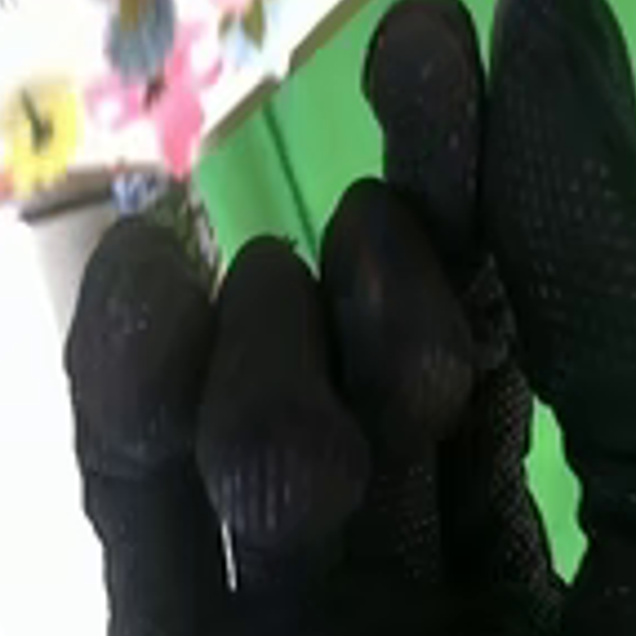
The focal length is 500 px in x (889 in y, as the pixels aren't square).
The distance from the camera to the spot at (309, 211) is 53.5 in.
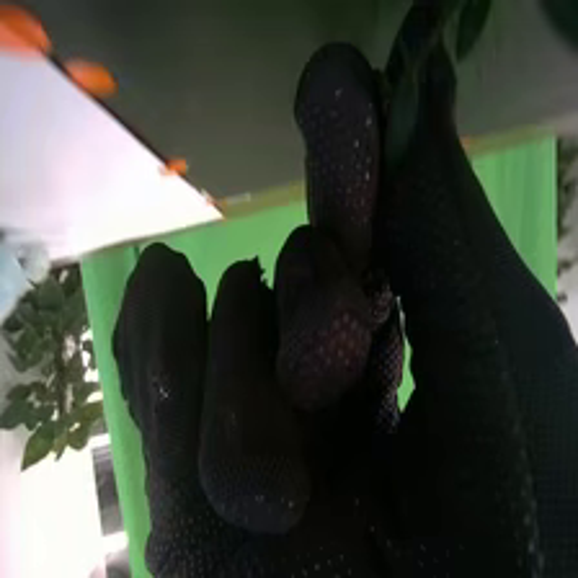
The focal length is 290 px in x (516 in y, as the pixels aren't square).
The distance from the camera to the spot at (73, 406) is 101.6 in.
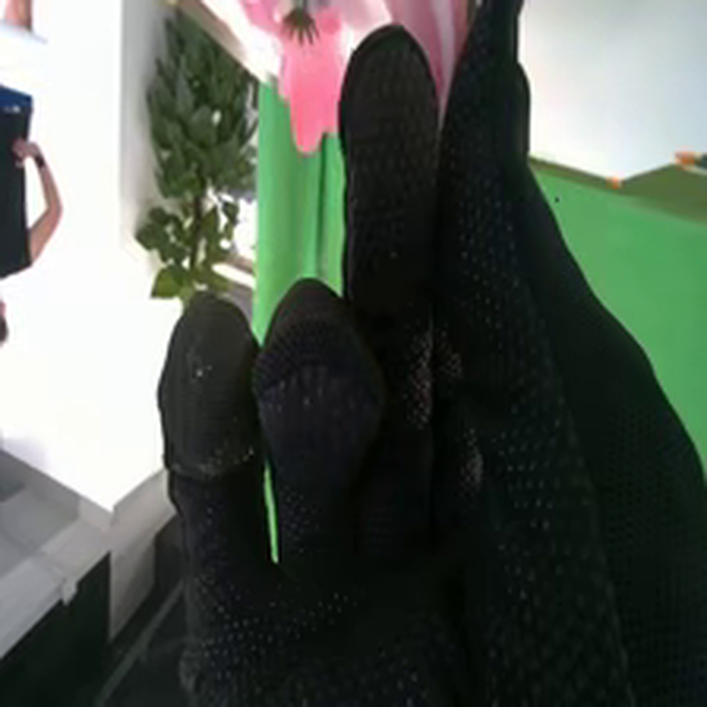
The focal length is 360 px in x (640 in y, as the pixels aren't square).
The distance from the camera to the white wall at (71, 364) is 105.1 in.
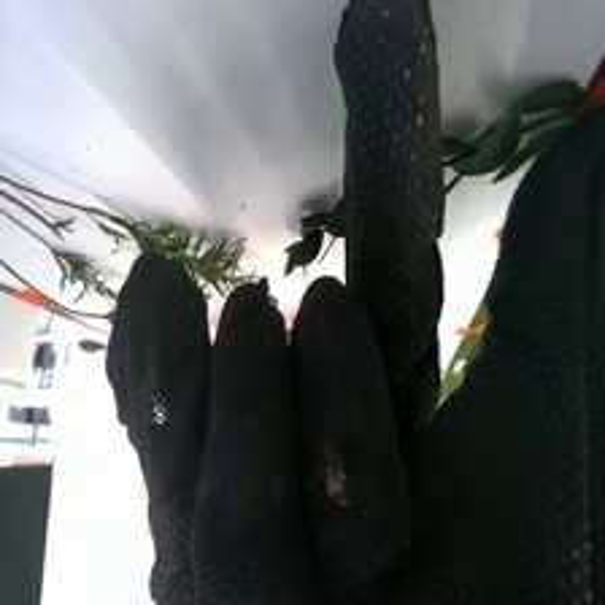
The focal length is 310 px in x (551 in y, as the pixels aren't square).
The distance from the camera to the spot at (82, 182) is 4.9 in.
